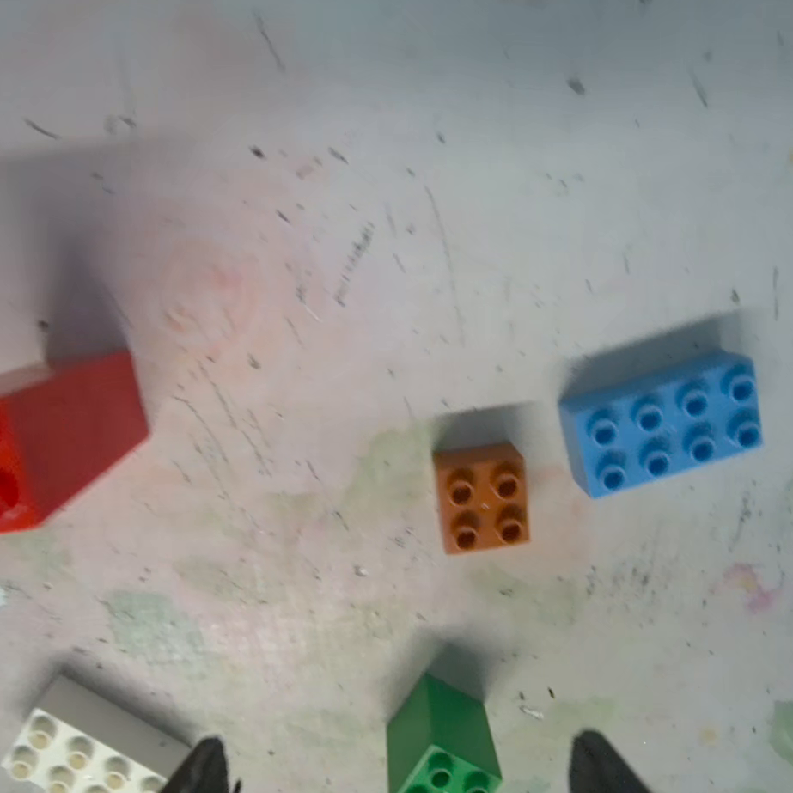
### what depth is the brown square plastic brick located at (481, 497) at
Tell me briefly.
Looks like 21.3 centimetres.

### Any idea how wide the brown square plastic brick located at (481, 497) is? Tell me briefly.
Maybe 3.2 centimetres.

